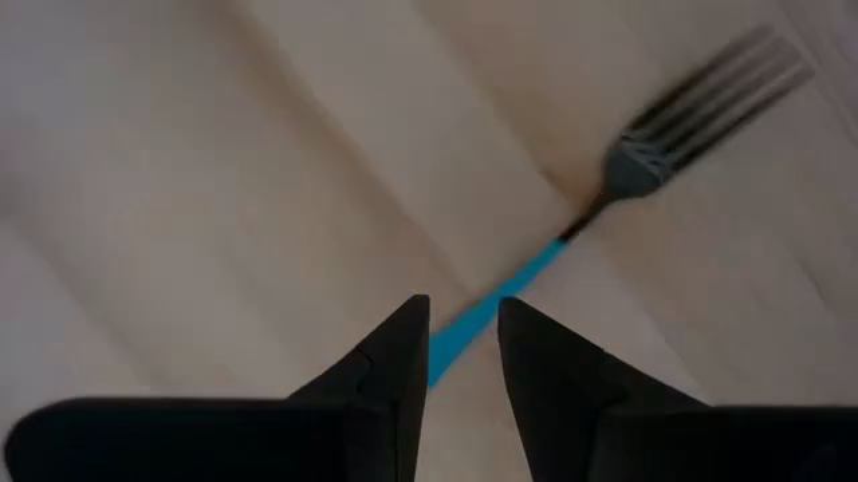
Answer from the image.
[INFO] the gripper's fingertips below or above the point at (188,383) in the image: Above
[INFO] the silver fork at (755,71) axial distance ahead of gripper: 49 millimeters
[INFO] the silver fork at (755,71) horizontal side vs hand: Right
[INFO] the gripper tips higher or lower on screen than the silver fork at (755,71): Lower
